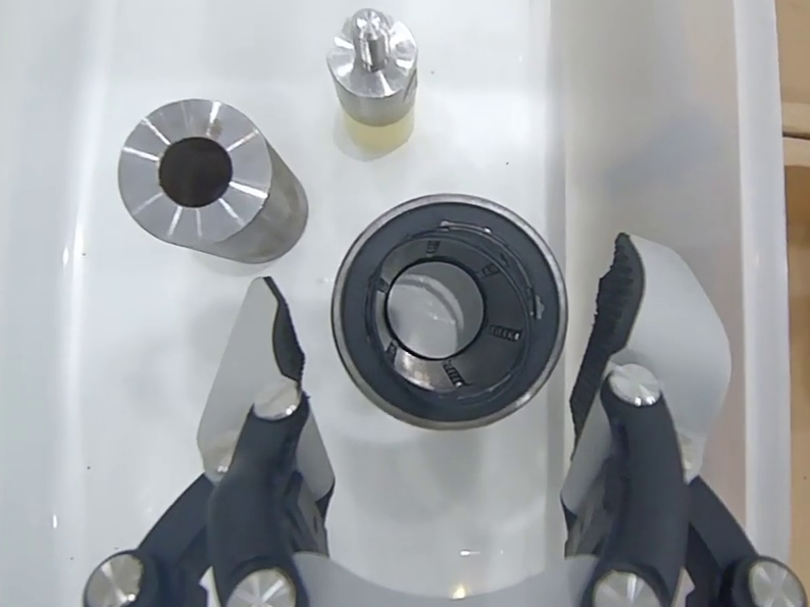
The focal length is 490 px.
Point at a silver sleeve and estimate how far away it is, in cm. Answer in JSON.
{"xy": [210, 184], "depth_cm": 12.6}
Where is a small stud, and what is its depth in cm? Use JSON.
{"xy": [370, 69], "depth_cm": 13.1}
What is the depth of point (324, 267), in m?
0.17
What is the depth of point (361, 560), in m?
0.17
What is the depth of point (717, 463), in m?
0.09
